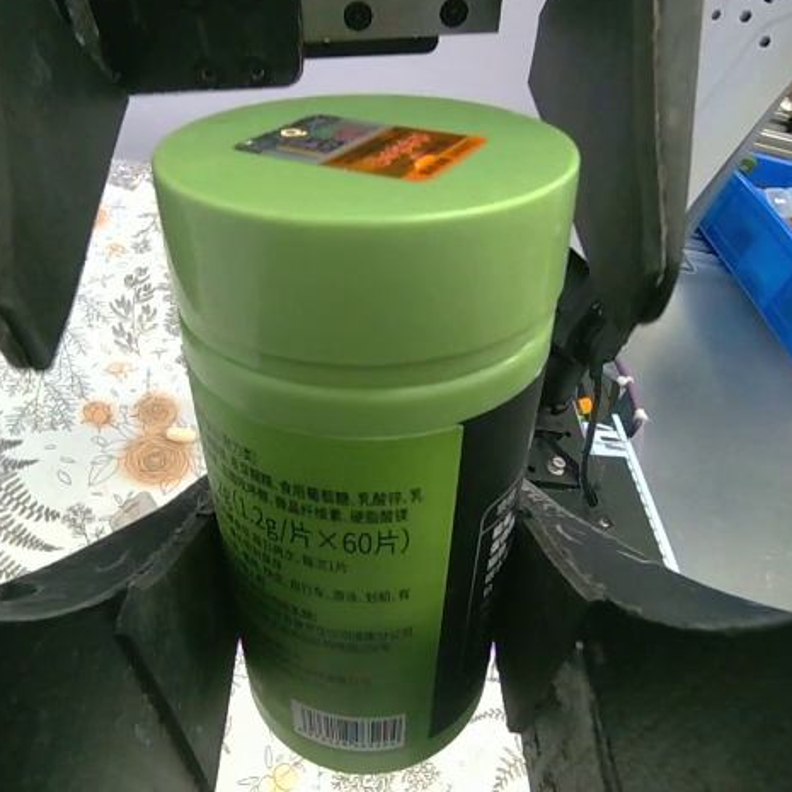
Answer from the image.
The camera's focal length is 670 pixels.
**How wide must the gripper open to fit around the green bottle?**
44 mm.

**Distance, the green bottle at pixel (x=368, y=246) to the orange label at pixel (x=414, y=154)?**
20 mm.

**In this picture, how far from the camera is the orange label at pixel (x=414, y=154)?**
74 mm.

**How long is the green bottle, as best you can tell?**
107 mm.

